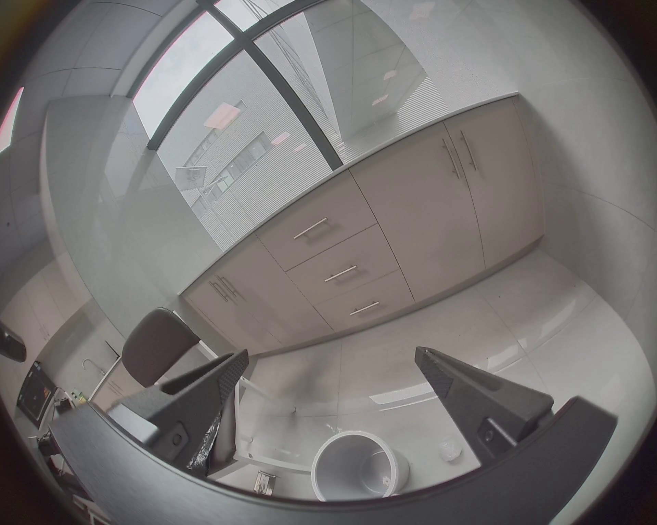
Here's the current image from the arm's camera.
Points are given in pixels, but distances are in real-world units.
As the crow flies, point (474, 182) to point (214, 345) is 1651mm.
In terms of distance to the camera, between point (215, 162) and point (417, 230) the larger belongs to point (215, 162).
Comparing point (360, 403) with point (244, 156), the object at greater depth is point (244, 156).
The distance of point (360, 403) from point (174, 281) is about 1296mm.
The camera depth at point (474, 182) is 499mm.
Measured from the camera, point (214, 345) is 1011mm away.
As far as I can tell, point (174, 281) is 944mm from the camera.
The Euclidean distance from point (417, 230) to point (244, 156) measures 1239mm.
